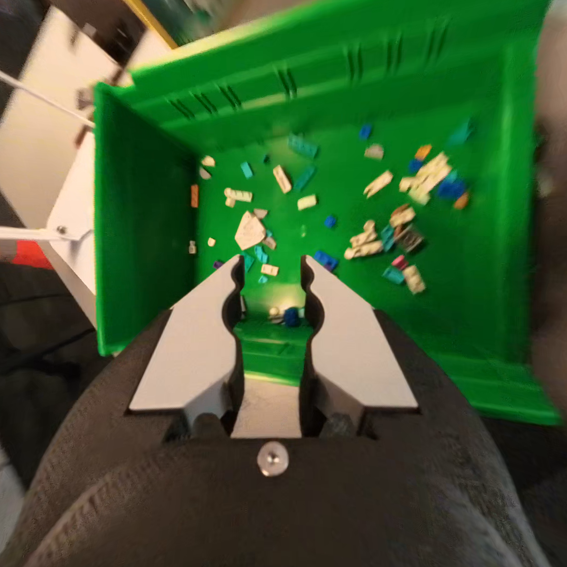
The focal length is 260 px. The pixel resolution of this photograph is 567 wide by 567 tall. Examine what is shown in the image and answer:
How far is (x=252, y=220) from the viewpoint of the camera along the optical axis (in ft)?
0.83

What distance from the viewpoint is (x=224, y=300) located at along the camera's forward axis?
0.318 ft

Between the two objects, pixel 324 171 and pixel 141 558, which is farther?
pixel 324 171

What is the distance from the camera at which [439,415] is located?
0.206 ft

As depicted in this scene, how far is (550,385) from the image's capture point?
195mm

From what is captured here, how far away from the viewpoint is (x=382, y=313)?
0.09 metres

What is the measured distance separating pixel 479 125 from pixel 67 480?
282 mm

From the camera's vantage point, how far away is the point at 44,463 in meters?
0.05

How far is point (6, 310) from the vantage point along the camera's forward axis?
5.030 feet

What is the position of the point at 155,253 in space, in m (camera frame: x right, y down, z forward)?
(-0.124, -0.028, 0.243)

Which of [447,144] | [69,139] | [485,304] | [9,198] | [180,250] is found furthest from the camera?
[9,198]

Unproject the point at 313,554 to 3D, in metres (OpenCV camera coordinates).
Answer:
(0.005, 0.042, 0.039)

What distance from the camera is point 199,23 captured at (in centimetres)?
24.5

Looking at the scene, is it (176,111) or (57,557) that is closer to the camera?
(57,557)

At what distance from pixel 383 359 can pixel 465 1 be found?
18.7 cm

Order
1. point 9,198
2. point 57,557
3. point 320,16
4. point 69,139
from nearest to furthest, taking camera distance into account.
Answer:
point 57,557 → point 320,16 → point 69,139 → point 9,198

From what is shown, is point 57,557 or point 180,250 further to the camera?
point 180,250

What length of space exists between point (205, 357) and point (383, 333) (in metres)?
0.06

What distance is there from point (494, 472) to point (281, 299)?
208mm

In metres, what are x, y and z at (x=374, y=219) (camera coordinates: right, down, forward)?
(0.079, -0.055, 0.226)

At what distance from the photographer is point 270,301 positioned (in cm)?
25.8

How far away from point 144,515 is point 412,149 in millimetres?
263

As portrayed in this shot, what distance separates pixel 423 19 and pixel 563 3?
0.14 m
